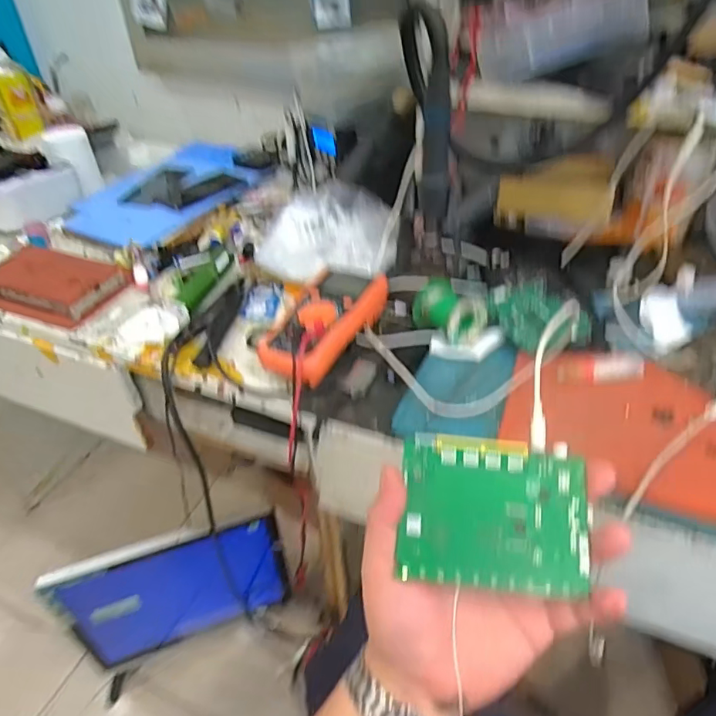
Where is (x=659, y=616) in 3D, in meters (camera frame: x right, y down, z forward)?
(0.319, 0.273, 0.559)

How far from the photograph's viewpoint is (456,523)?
312mm

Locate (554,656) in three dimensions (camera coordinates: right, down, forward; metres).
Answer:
(0.388, 0.591, 1.045)

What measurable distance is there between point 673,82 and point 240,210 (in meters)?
0.637

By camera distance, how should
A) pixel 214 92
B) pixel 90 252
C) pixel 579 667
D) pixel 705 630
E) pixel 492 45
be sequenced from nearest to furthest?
pixel 705 630 → pixel 492 45 → pixel 90 252 → pixel 579 667 → pixel 214 92

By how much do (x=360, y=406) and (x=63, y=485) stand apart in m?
1.264

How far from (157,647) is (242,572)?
0.260m

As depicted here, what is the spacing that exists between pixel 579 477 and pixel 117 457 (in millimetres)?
1499

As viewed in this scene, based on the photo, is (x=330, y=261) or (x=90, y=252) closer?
(x=330, y=261)

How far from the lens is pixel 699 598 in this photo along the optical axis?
52.2 cm

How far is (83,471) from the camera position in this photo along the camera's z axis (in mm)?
1510

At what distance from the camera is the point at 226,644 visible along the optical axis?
1.123m

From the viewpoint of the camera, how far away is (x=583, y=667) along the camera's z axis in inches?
40.60

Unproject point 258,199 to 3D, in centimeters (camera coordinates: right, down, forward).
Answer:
(-18.3, -29.0, 96.7)

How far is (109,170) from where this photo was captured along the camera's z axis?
3.650ft

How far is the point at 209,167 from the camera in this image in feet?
3.465

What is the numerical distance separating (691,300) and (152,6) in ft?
3.660

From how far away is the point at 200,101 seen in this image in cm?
121.1

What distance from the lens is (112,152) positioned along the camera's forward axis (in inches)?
44.16

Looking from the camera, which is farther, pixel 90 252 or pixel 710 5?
pixel 90 252

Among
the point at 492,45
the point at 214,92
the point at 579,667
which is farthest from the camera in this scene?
the point at 214,92

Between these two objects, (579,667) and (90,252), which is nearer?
(90,252)

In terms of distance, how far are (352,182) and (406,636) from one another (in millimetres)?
656
